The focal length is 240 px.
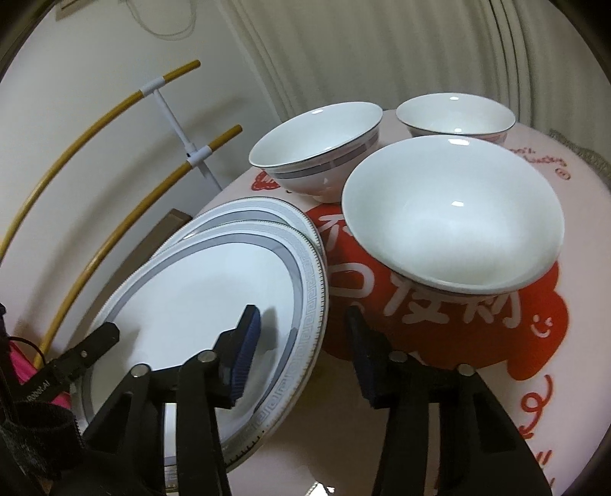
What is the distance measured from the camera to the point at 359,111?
19.4cm

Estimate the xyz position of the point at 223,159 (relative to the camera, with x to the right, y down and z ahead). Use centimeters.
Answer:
(-51.4, -60.6, 141.3)

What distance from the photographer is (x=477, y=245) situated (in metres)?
0.11

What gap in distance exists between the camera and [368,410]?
3.60 inches

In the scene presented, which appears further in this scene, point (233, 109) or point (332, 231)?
point (233, 109)

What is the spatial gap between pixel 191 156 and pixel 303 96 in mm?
769

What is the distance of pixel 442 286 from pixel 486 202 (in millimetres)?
92

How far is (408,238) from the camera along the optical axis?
5.31 inches

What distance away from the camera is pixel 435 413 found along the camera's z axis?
7.8cm

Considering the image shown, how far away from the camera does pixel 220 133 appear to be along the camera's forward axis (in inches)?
52.12

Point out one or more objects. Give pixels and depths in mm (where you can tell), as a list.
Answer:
- banded bowl [316,152]
- small bowl [454,114]: 175 mm

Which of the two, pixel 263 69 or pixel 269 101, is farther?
pixel 269 101

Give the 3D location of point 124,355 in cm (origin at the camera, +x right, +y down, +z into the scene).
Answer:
(-14.7, 8.6, 14.0)

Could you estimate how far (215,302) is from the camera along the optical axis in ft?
0.50

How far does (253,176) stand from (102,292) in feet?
4.21

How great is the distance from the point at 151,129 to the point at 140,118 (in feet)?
0.33

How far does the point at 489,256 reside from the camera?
0.10 m

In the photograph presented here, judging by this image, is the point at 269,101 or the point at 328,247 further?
the point at 269,101
